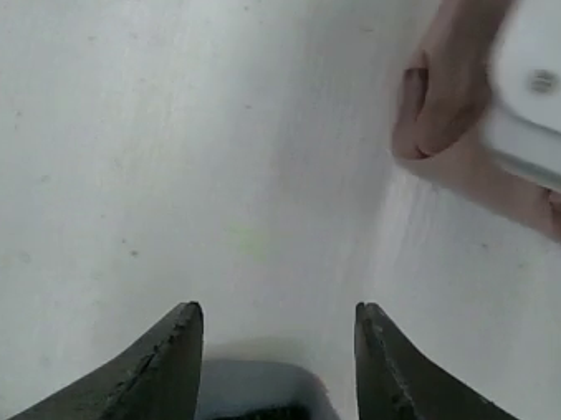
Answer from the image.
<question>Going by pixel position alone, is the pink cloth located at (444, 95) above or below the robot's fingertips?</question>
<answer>above</answer>
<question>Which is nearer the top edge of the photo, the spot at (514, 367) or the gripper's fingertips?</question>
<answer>the gripper's fingertips</answer>
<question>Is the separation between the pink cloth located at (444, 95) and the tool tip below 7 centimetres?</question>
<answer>no</answer>
